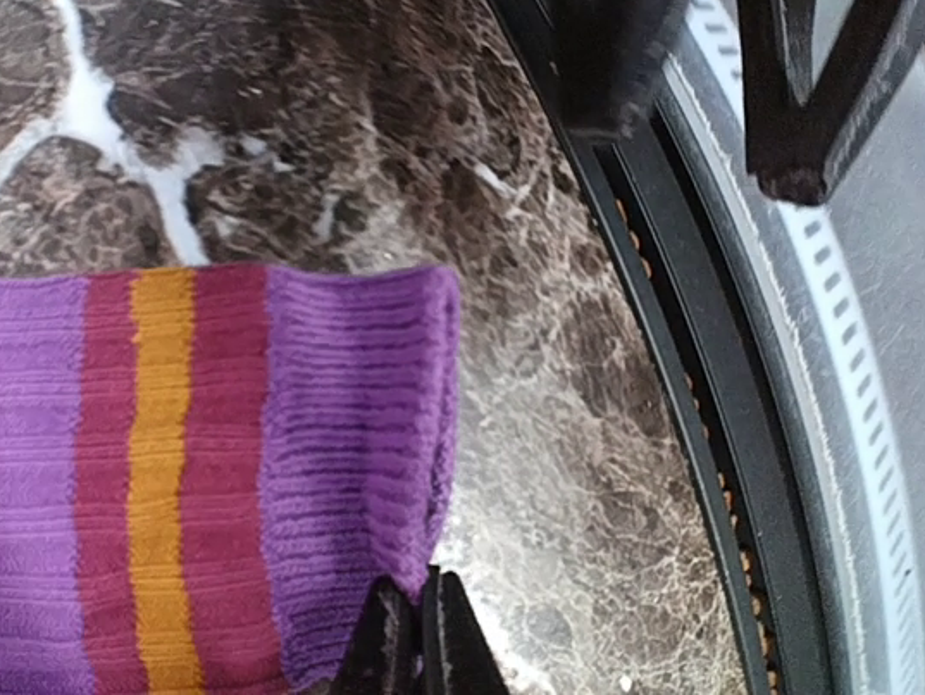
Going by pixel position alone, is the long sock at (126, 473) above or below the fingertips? above
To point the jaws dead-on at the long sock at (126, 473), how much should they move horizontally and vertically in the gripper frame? 49 mm left, 22 mm up
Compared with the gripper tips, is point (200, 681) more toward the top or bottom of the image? bottom
